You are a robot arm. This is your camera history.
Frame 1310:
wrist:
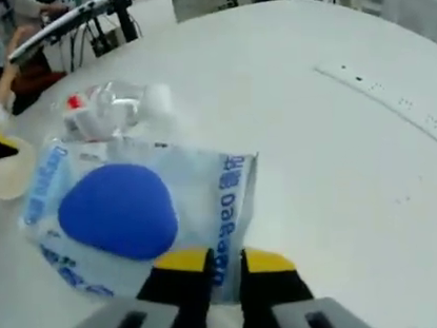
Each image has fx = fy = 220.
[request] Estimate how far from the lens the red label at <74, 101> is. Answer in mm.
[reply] 188
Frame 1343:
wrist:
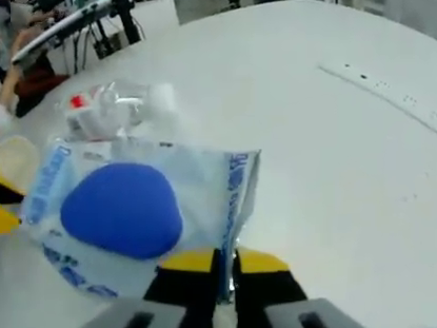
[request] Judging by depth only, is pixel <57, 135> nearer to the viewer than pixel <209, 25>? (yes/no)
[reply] yes
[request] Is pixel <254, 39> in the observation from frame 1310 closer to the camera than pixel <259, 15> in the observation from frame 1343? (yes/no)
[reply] yes
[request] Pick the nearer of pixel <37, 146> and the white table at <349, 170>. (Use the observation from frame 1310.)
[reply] white table at <349, 170>
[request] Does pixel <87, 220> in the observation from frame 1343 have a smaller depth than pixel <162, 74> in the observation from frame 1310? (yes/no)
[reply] yes
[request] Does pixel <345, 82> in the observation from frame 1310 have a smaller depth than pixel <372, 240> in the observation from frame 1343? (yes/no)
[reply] no
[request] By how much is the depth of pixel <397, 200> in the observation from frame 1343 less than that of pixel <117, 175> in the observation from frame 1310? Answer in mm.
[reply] 45
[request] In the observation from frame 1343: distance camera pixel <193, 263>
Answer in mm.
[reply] 89
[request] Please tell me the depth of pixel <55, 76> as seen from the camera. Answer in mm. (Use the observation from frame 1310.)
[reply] 1032
